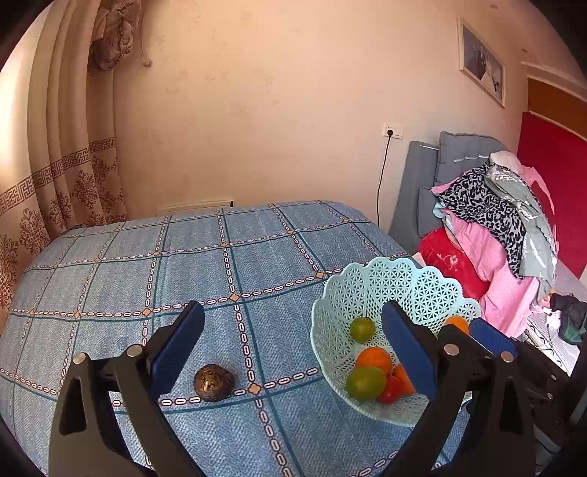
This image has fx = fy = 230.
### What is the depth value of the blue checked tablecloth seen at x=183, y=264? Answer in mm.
around 333 millimetres

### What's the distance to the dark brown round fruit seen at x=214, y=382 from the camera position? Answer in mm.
around 172 millimetres

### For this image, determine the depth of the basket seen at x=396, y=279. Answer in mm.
around 284 millimetres

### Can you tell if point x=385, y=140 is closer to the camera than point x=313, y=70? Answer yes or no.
no

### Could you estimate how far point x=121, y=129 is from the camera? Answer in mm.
around 751 millimetres

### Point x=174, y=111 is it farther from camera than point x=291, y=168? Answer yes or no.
no

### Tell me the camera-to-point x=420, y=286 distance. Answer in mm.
around 271 millimetres

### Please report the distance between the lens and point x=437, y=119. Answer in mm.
around 1206 millimetres

